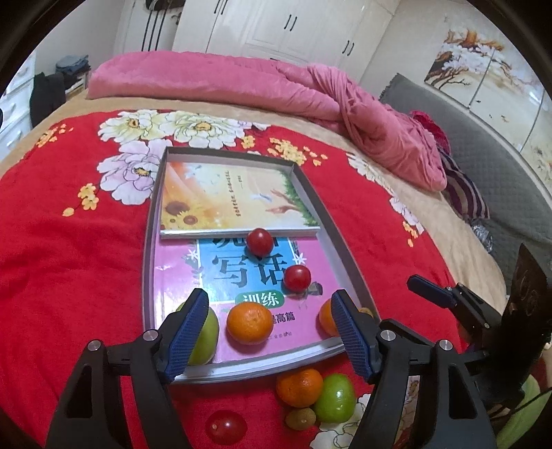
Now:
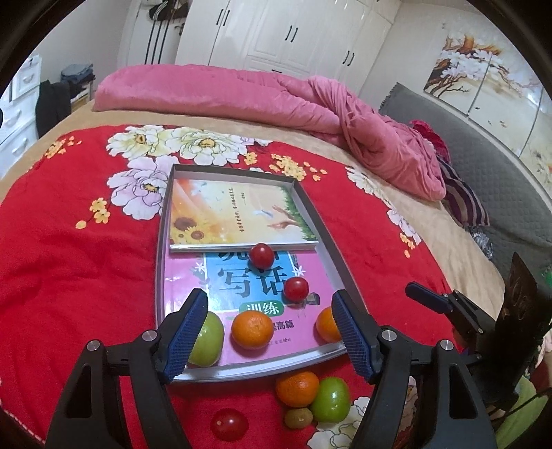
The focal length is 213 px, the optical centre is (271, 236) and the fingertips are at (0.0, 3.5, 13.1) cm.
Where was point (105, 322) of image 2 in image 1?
[93, 315]
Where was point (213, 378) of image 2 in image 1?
[208, 376]
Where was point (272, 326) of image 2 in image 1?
[271, 319]
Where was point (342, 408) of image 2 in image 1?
[347, 407]
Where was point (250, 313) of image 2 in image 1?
[247, 304]
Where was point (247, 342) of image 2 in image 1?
[244, 337]
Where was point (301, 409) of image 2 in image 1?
[303, 409]
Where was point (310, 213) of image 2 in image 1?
[311, 199]
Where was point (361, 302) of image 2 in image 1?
[365, 293]
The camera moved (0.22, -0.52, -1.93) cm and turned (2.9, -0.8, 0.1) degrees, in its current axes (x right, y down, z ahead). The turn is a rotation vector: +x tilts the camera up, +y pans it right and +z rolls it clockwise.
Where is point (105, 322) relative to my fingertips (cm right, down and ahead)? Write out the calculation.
Same point in image 1: (93, 315)
Lens distortion: too large to triangulate
Depth ≈ 15.1 cm
Right of the camera ≈ -16.5 cm
Down from the camera ≈ 8.5 cm
From the fingertips = (right, down, depth) − fingertips = (-16.5, 8.5, 15.1) − (0.0, 3.5, 13.1) = (-16.5, 5.0, 2.0) cm
Between the fingers? no
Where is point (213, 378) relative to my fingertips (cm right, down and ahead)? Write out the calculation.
Same point in image 1: (208, 376)
Lens distortion: too large to triangulate
Depth ≈ 13.5 cm
Right of the camera ≈ -4.5 cm
Down from the camera ≈ 11.0 cm
From the fingertips = (right, down, depth) − fingertips = (-4.5, 11.0, 13.5) − (0.0, 3.5, 13.1) = (-4.5, 7.5, 0.4) cm
Between the fingers? no
